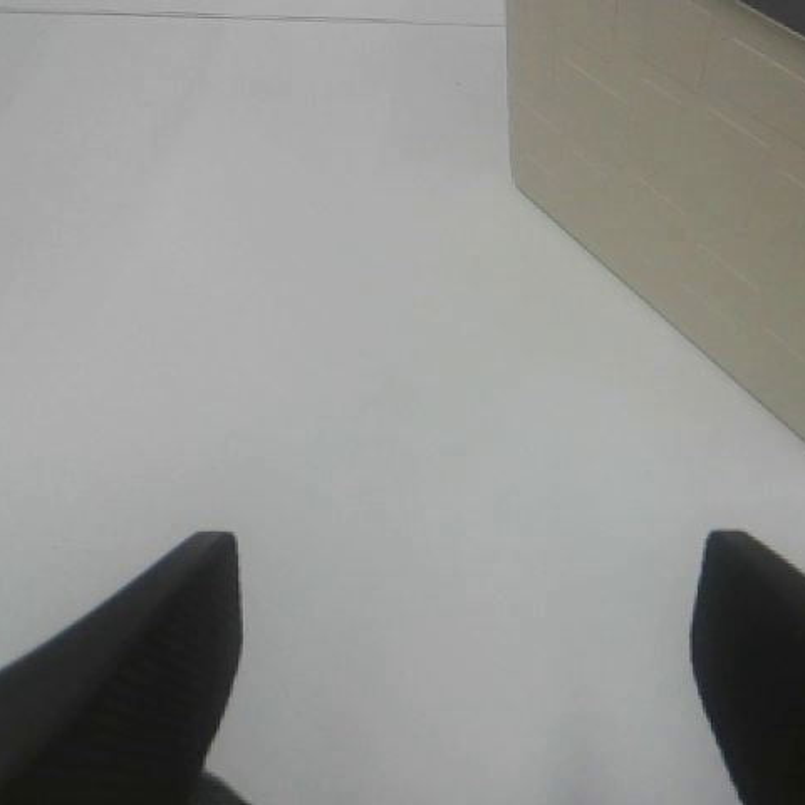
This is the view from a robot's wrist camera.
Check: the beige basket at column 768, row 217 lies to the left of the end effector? No
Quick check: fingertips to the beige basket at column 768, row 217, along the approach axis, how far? 25.9cm
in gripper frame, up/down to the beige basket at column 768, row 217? Up 0.6cm
